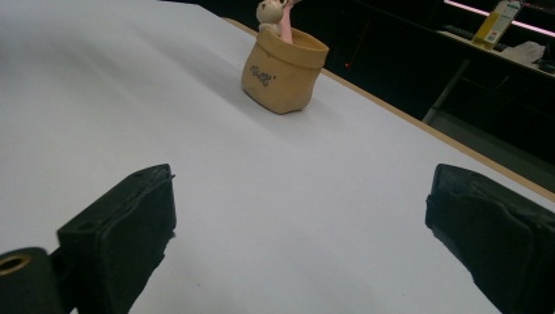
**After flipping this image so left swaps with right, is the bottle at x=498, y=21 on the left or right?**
left

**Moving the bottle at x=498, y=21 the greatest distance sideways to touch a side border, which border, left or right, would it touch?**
left

